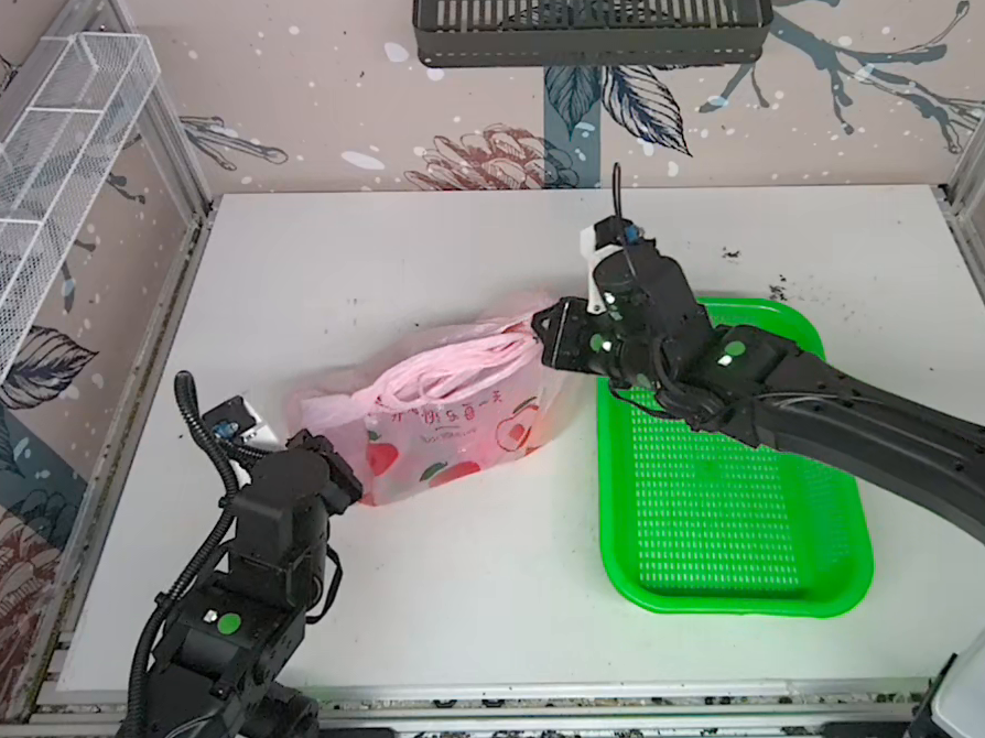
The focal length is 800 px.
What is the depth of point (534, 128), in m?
1.22
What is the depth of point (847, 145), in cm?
124.4
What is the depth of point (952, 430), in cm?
50.8
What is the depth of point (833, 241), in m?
1.21
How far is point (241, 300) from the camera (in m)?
1.13
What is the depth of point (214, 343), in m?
1.09
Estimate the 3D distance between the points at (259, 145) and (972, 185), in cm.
110.5
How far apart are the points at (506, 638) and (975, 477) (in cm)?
52.4
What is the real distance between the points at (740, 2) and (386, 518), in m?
0.74
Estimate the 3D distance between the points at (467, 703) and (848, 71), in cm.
94.2
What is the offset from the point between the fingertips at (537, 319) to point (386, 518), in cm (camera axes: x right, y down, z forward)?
-17.0, 22.9, 7.9
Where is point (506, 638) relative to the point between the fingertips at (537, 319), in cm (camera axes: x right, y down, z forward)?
-3.2, 32.9, 0.4
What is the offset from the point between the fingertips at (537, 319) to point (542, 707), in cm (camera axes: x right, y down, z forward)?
0.6, 38.9, -1.8
